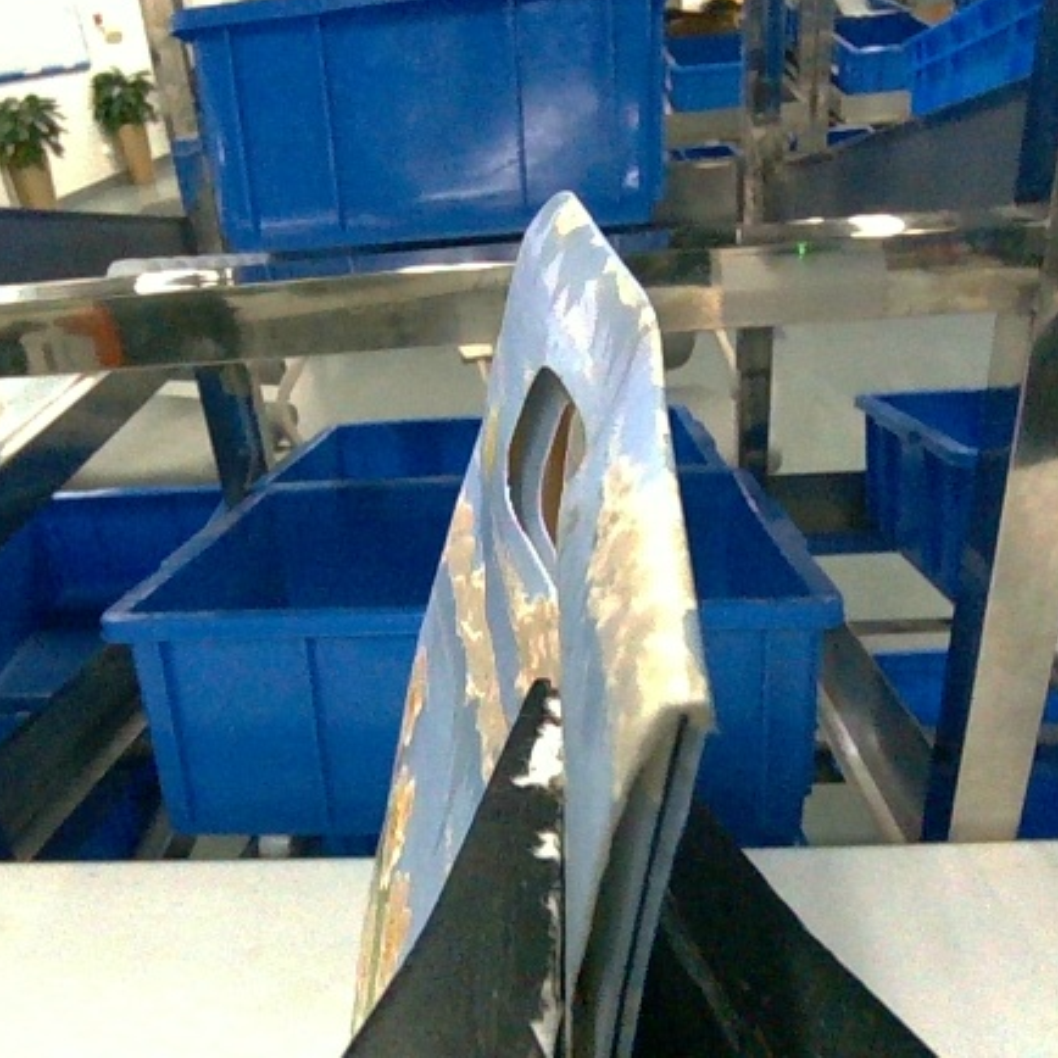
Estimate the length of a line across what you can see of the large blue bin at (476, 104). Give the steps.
Real size: about 32.4 cm
Opposite edges: (202, 128), (661, 88)
Size in the image = sqrt((661 - 202)^2 + (128 - 88)^2) = 461 px
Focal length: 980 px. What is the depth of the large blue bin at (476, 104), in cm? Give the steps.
Distance from the camera = focal length * real size / size in the image = 980 * 32.4 / 461 = 68.9 cm
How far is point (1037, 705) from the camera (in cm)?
50.2
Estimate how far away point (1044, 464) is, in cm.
43.7
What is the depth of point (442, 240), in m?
0.72
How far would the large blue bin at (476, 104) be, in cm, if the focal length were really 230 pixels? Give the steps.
Distance from the camera = focal length * real size / size in the image = 230 * 32.4 / 461 = 16.2 cm
